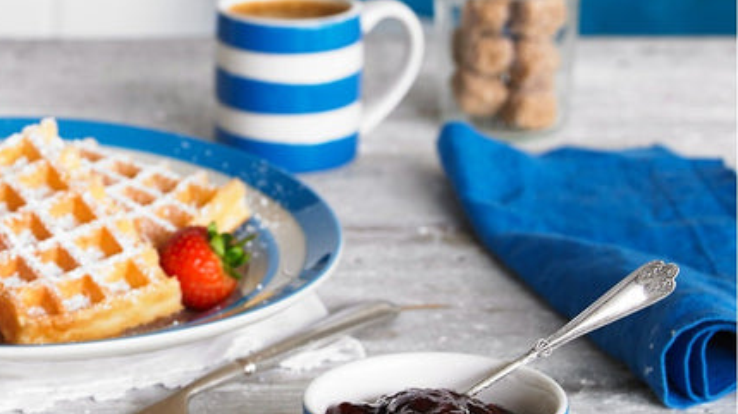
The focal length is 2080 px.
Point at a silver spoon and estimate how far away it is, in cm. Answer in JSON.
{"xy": [597, 315], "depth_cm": 69.1}
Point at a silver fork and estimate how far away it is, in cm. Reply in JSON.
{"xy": [178, 404], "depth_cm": 72.7}
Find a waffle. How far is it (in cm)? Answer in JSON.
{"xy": [38, 241], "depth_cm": 82.0}
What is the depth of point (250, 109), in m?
0.950
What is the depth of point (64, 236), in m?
0.810
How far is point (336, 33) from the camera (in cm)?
94.2
